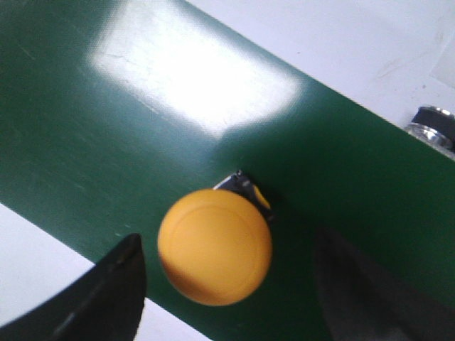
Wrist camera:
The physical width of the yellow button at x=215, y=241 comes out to 4 cm.
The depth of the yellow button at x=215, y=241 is 12 cm.
